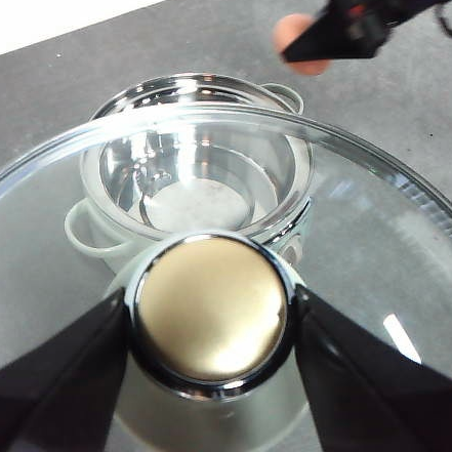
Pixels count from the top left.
More than 7 centimetres wide: is that true of the round knob? No
How far is the handle located at (101, 252) from where the picture was taken, in centimetres? Just the number. 46.4
